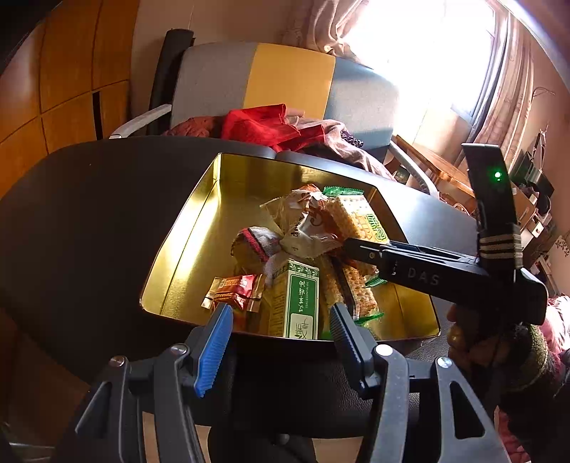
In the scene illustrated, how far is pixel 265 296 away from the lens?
7.16 inches

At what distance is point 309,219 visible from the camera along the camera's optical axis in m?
0.211

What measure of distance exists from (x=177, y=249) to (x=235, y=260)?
6.7 cm

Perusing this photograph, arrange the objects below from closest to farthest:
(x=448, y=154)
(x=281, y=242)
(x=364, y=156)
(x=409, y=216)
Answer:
1. (x=281, y=242)
2. (x=409, y=216)
3. (x=364, y=156)
4. (x=448, y=154)

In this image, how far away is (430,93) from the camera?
90.9cm

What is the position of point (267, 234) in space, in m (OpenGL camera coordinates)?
(-0.012, 0.014, -0.215)

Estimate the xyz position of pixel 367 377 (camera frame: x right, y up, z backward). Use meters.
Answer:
(0.033, -0.048, -0.067)

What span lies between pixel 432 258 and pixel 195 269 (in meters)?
0.218

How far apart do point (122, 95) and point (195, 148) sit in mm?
1156

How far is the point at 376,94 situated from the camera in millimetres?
791

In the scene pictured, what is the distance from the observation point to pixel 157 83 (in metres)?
0.777

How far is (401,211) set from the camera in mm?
424

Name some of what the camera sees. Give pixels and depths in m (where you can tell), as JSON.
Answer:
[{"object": "gold tin", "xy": [185, 250], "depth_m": 0.236}, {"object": "cracker pack", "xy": [359, 219], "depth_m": 0.199}, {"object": "black table", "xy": [72, 221]}]

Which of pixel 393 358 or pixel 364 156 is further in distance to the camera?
pixel 364 156

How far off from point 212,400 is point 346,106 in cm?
111.6

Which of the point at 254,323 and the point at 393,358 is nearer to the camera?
the point at 393,358

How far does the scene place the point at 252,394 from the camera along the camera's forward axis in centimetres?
16.0

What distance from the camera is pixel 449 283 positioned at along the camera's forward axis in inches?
3.60
